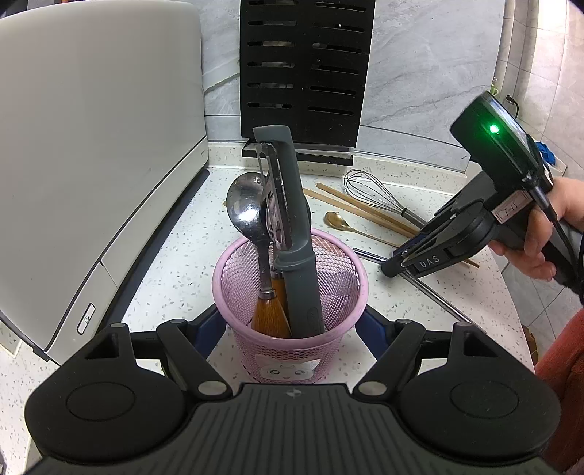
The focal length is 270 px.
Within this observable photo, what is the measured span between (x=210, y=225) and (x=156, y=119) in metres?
0.149

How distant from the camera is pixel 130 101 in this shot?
19.6 cm

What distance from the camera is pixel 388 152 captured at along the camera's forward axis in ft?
1.345

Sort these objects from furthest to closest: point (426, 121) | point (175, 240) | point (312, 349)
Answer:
point (426, 121) → point (175, 240) → point (312, 349)

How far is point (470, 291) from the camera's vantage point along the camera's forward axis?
0.885 feet

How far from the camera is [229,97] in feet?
1.217

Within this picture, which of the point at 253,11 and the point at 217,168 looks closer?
the point at 253,11

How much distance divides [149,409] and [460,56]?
481mm

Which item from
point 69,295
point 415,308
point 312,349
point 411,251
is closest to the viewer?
point 312,349

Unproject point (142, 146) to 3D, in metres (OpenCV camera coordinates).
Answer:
(-0.153, -0.099, 0.236)

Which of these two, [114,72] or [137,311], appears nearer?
[114,72]

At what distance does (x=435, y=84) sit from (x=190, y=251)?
1.362 feet

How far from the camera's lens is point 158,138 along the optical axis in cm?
26.4

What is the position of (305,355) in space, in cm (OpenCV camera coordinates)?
(0.7, 5.6, 12.8)

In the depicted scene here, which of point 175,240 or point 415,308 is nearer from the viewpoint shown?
point 415,308

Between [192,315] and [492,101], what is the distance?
29.4cm

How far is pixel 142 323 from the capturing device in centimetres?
22.6

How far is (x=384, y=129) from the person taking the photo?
384 mm

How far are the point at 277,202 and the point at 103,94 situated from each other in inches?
7.04

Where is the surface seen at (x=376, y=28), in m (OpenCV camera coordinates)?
(0.117, -0.298, 0.277)

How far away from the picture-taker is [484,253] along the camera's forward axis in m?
0.318

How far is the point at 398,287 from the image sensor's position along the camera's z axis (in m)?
0.274

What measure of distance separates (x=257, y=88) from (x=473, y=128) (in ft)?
0.907
